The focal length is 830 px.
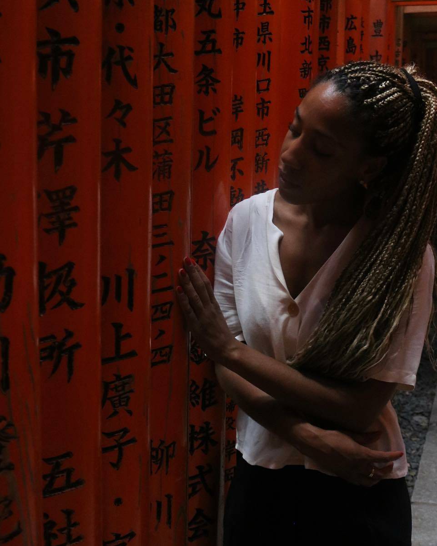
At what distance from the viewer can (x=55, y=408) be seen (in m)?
1.63

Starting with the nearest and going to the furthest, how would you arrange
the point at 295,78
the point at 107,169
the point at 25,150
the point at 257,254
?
the point at 25,150 → the point at 107,169 → the point at 257,254 → the point at 295,78

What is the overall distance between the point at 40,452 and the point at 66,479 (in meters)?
0.18

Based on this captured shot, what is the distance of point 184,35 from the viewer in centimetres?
190

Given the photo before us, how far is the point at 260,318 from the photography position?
2.01m

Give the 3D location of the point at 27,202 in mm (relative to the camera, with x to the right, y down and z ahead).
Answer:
(-320, -119, 1390)

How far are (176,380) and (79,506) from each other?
0.46 m

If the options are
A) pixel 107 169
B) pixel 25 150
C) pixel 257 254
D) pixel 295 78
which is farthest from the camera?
pixel 295 78

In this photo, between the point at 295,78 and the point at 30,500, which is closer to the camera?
the point at 30,500

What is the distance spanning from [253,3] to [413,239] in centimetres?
88

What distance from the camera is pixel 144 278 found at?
1.83 metres

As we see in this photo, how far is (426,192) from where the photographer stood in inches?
75.4

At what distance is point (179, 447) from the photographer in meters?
2.11

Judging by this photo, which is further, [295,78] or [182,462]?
[295,78]

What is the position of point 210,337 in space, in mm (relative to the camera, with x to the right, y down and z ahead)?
(-20, 154, 1972)

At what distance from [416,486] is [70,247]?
11.8ft

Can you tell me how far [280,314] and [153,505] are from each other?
0.58 m

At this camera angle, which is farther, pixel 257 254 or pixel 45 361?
pixel 257 254

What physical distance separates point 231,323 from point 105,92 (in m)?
0.68

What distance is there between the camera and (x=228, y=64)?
7.05ft

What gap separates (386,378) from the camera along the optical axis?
1.92m

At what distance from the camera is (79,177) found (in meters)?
1.55

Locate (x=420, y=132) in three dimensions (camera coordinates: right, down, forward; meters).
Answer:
(0.46, -0.32, 1.91)
